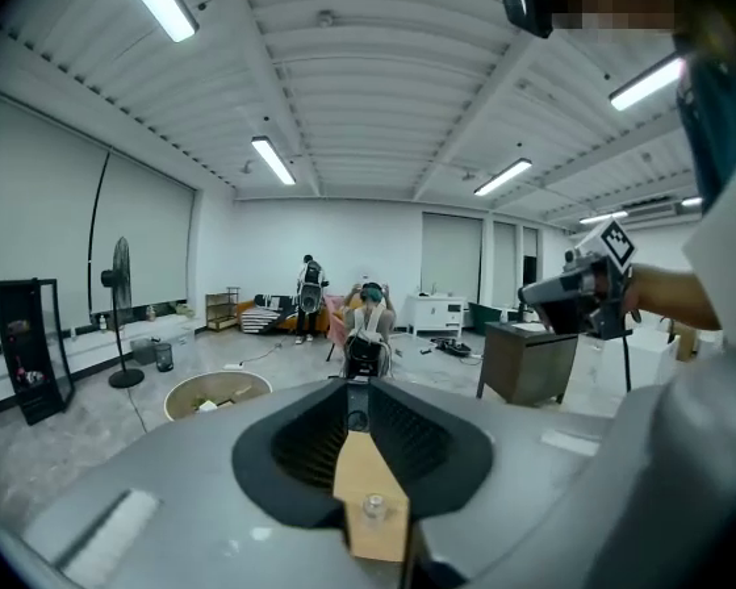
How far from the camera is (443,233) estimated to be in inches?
166.93

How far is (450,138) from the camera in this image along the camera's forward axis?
6.483 feet

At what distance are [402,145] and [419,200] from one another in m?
1.678

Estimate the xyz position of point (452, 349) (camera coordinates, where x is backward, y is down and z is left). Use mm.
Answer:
(-2928, 861, -1326)

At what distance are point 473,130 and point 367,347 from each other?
2496 millimetres

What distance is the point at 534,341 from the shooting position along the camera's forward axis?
1.236 metres

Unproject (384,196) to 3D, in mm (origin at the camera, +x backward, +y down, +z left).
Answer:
(-3782, -2007, -342)

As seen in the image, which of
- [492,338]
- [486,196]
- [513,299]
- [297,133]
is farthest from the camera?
[513,299]

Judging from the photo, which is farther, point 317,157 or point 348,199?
point 348,199

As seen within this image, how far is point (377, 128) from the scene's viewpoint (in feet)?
6.390

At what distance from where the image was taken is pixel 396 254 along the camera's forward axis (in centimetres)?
411.9

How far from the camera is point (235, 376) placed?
1.161 meters

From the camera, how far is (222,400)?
41.77 inches

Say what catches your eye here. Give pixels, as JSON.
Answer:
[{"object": "clear container", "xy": [373, 506]}]

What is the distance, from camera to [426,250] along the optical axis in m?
4.228

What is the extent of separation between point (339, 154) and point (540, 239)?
5625mm

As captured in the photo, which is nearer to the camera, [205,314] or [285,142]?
[285,142]

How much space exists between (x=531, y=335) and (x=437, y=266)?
3200 millimetres
